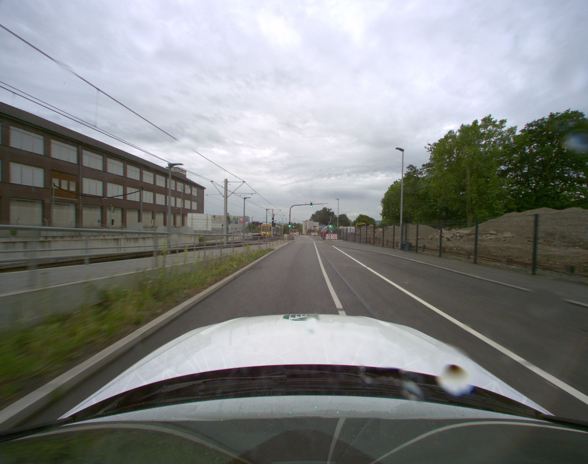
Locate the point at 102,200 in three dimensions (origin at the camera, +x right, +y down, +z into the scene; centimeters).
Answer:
(-3424, -527, 3852)

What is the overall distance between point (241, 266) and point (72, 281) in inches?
216

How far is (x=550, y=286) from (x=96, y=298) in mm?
10441

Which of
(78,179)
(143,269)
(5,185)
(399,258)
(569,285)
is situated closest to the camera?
(143,269)

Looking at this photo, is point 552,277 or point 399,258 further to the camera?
point 399,258

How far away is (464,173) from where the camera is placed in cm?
4366

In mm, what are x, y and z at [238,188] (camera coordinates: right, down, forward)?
(-6636, -4654, 24433)

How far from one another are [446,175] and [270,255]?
39319 mm

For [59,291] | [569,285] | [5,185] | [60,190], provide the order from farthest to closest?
[60,190], [5,185], [569,285], [59,291]

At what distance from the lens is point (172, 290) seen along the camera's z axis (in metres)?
4.97

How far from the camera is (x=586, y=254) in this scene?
53.2 feet

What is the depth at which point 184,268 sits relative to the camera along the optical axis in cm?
609

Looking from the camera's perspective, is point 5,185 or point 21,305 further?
point 5,185

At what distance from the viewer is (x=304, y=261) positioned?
1086cm

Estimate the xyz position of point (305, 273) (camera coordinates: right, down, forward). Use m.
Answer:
(0.28, 1.53, 7.98)

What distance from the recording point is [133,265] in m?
5.65

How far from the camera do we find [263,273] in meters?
8.13

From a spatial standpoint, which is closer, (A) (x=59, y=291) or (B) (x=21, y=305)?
(B) (x=21, y=305)

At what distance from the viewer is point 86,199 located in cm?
3582

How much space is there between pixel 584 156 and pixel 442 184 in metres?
17.6

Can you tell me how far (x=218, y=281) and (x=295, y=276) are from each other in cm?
243

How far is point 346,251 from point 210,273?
1125cm

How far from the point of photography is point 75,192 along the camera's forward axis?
3416cm
